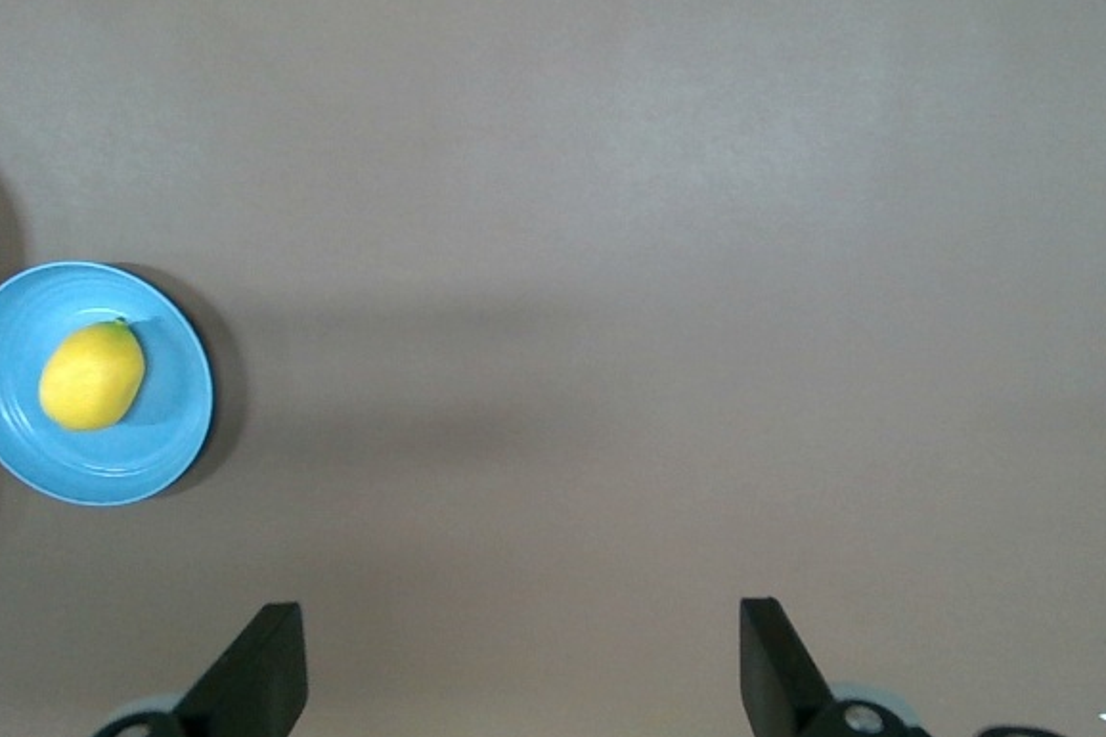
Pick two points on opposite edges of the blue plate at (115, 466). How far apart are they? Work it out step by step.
Real span ≈ 19.7 cm
Edges: (88, 263), (88, 504)
Span in pixels = 504 - 263 = 241 px
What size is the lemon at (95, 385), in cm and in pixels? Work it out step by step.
Real span ≈ 7.2 cm
Edges: (71, 336), (114, 423)
Span in pixels = sqrt((114 - 71)^2 + (423 - 336)^2) = 97 px
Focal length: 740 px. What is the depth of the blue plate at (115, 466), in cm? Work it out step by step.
Depth = focal length * real span / span in pixels = 740 * 19.7 / 241 = 60.5 cm
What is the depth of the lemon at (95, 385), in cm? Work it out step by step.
Depth = focal length * real span / span in pixels = 740 * 7.2 / 97 = 54.9 cm
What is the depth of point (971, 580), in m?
0.623
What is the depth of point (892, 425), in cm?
60.0
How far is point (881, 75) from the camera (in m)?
0.553
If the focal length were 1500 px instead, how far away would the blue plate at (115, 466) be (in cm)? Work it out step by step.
Depth = focal length * real span / span in pixels = 1500 * 19.7 / 241 = 122.6 cm
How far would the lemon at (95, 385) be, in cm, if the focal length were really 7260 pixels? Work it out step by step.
Depth = focal length * real span / span in pixels = 7260 * 7.2 / 97 = 538.9 cm
